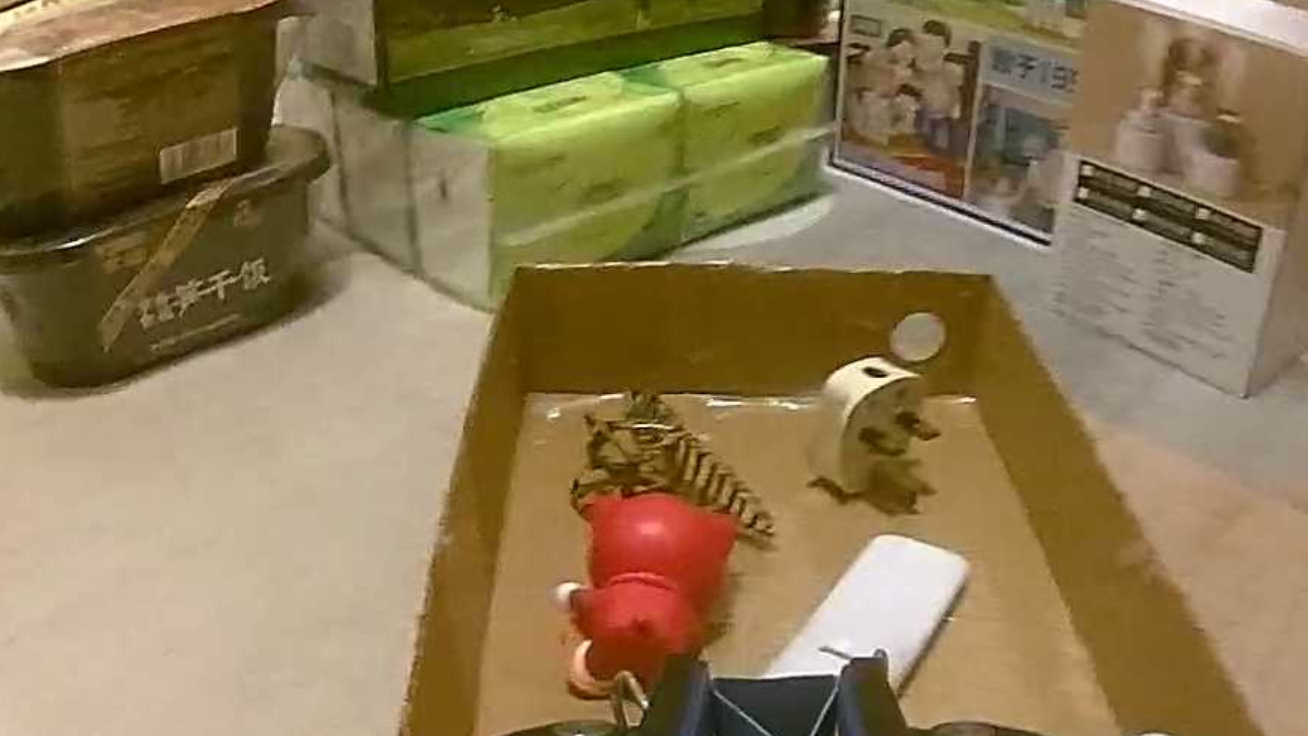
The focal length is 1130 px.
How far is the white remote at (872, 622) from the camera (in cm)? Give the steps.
True span ~ 3.9 cm
Edges: (832, 589), (919, 660)
Span in the image = sqrt((919 - 832)**2 + (660 - 589)**2) = 112 px
Depth = focal length * true span / span in the image = 1130 * 3.9 / 112 = 39.3 cm
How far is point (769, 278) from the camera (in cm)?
47.8
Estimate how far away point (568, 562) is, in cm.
39.9
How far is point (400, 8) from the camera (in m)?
0.513
